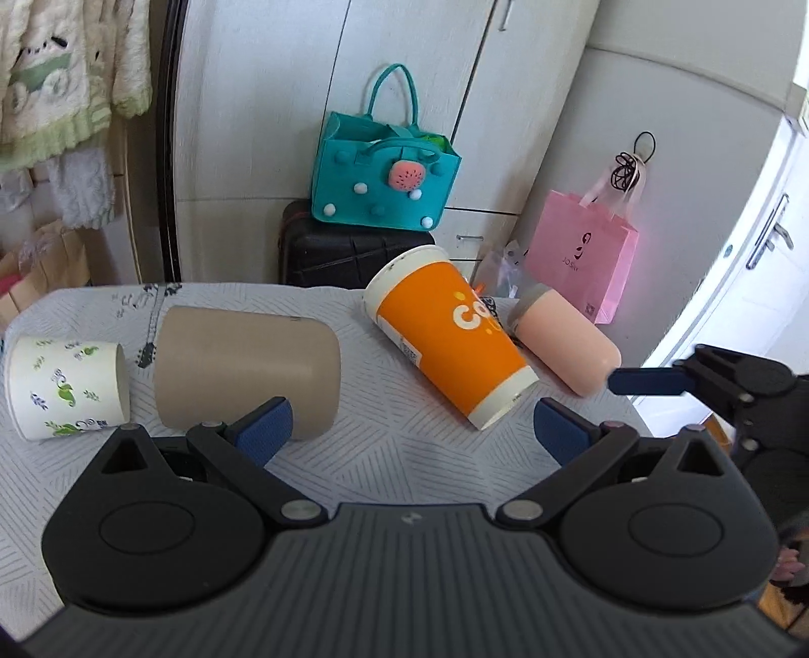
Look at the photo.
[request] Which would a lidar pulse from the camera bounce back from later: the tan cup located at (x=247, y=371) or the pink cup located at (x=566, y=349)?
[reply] the pink cup
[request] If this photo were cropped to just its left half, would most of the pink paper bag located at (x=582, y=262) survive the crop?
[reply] no
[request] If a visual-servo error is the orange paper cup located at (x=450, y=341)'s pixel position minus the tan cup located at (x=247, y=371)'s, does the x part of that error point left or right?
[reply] right
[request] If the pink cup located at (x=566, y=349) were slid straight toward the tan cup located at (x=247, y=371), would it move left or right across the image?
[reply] left
